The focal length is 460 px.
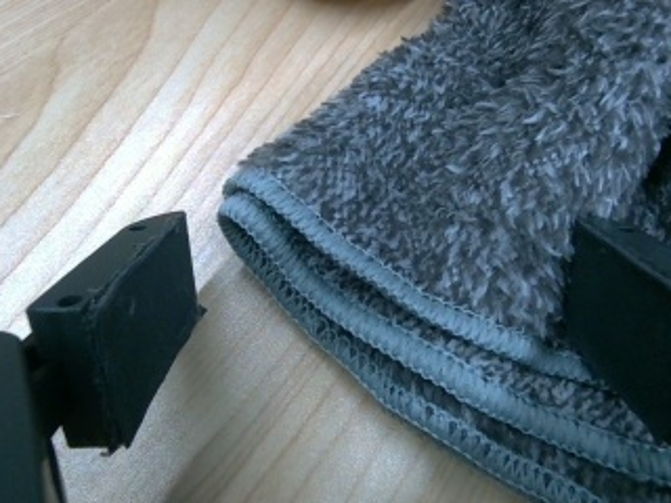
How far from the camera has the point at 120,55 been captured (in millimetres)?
136

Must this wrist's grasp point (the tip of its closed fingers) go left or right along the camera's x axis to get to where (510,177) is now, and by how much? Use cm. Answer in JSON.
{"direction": "right", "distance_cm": 3.0}

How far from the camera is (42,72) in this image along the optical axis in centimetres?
13.1

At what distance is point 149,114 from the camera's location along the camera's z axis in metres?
0.13

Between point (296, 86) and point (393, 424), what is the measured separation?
0.10 meters

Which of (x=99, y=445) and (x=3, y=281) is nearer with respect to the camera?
(x=99, y=445)

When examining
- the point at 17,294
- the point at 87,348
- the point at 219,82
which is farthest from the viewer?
the point at 219,82

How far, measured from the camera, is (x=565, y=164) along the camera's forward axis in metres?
0.09

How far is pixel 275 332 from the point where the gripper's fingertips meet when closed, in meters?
0.03

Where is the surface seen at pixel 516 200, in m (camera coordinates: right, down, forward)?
(0.037, -0.010, 0.092)

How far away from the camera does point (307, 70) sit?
0.14 meters

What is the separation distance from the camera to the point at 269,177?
84 millimetres

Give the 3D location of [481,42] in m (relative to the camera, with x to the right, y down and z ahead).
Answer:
(0.038, -0.054, 0.117)

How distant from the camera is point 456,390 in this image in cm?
8.2

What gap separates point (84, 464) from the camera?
3.82 inches

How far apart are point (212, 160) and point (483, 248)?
0.08 m

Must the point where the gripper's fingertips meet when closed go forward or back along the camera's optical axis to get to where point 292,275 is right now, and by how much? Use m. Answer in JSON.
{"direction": "back", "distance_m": 0.021}

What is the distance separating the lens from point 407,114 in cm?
10.1

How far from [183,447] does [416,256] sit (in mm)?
66

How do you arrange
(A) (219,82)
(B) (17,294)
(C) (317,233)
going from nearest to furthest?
(C) (317,233) → (B) (17,294) → (A) (219,82)

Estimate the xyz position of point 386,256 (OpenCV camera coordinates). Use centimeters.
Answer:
(0.9, 0.1, 8.1)

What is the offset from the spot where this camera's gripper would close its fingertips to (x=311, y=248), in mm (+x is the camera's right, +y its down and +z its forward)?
(-11, 4, -20)

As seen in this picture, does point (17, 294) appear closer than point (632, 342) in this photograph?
No

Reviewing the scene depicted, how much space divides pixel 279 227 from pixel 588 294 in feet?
0.20

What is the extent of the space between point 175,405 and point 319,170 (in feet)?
0.20

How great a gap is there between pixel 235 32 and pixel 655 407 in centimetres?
14.4

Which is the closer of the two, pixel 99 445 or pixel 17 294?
pixel 99 445
